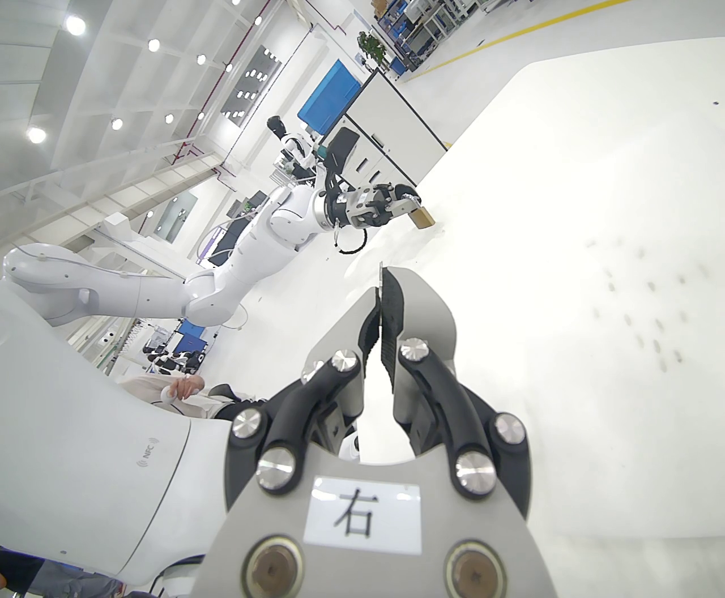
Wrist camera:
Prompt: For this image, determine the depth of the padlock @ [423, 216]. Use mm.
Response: About 480 mm

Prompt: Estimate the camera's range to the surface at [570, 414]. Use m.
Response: About 0.183 m

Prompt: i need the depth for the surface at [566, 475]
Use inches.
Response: About 6.5 in

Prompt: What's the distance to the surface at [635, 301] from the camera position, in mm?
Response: About 185 mm

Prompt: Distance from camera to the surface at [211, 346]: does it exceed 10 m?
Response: No

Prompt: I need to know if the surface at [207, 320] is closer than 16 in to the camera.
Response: No

